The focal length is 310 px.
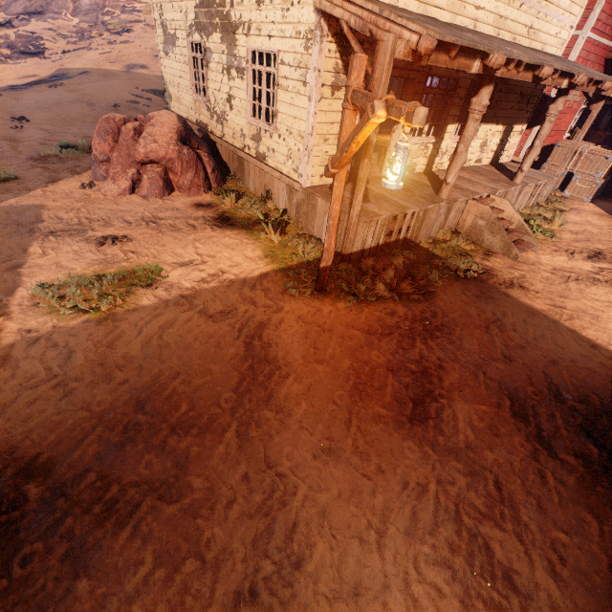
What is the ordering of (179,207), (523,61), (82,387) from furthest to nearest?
(179,207)
(523,61)
(82,387)

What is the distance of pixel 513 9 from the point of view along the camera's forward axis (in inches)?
305

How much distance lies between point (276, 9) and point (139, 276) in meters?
5.89

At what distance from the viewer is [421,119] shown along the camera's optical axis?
268 centimetres

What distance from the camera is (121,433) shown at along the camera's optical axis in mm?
3246

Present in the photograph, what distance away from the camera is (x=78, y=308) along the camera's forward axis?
4602mm

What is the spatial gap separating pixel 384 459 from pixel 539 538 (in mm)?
1528

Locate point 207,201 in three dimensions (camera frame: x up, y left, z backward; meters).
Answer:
(2.86, 2.68, -8.35)

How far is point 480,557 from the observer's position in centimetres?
274

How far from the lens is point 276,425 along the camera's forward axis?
3514 mm

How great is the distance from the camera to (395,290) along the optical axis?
541 centimetres

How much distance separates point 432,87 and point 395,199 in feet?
33.9

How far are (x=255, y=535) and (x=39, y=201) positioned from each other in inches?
340

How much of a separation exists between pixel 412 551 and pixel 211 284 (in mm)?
4580

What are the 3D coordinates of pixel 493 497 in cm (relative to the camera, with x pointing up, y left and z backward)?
(-198, -194, -316)

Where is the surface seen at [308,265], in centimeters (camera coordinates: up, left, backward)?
(84, -5, -630)

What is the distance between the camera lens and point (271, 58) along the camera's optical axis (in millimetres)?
6922

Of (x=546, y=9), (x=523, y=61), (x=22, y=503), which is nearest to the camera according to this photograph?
(x=22, y=503)

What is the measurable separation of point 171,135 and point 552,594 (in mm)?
10378

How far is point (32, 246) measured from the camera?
5.75 meters

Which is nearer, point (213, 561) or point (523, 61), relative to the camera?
point (213, 561)

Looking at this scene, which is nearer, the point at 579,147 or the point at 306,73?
the point at 306,73

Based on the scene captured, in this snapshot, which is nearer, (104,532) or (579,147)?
(104,532)
